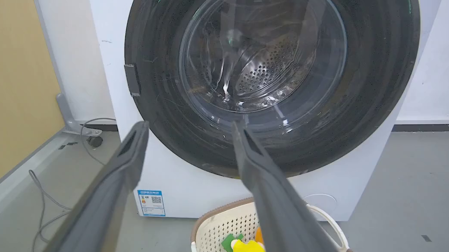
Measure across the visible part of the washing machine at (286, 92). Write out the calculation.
True size ~ 54.0 cm
Edges: (110, 92), (403, 92)
Apparent size = 403 - 110 = 293 px
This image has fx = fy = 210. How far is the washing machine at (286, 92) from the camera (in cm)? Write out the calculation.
Depth = focal length * true size / apparent size = 210 * 54.0 / 293 = 38.7 cm
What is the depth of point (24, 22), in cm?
82.5
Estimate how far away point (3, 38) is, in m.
0.74
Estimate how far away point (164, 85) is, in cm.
42.2
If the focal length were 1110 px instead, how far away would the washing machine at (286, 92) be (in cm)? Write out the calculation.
Depth = focal length * true size / apparent size = 1110 * 54.0 / 293 = 204.6 cm
